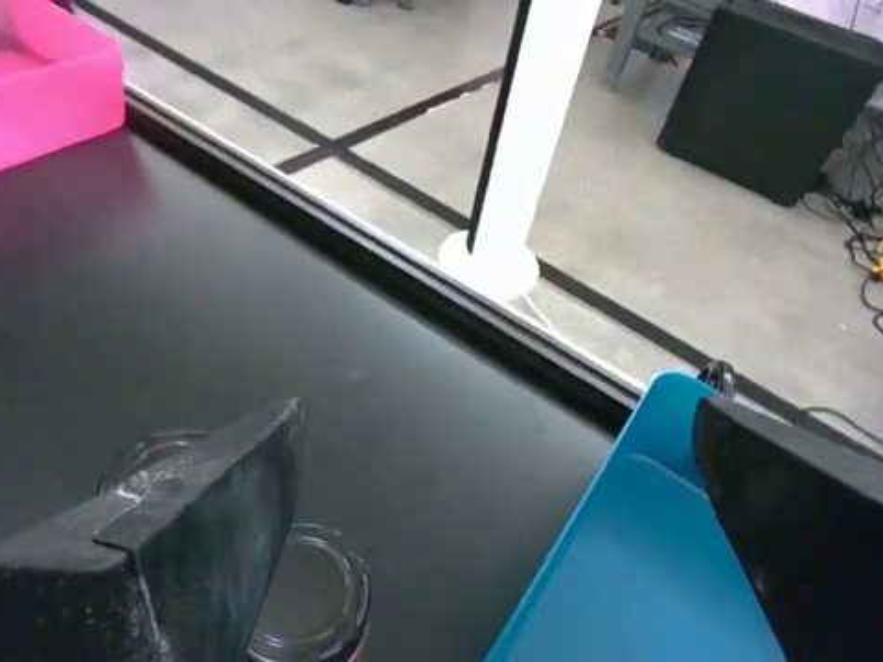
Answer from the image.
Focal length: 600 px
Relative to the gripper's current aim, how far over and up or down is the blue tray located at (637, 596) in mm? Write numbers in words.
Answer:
right: eighty millimetres, then down: one hundred seventy-six millimetres
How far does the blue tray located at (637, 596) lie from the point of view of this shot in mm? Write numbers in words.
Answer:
three hundred millimetres
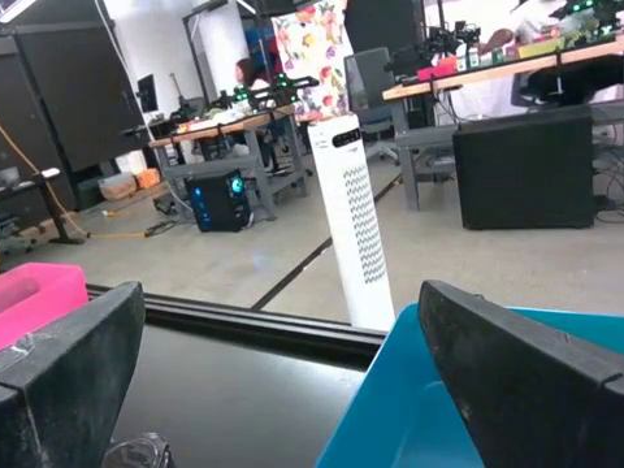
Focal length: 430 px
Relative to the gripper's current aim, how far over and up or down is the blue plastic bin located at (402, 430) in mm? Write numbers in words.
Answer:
right: ninety millimetres, then down: one hundred sixty-eight millimetres
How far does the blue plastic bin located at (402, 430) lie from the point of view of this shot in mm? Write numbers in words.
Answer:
two hundred eighty-two millimetres
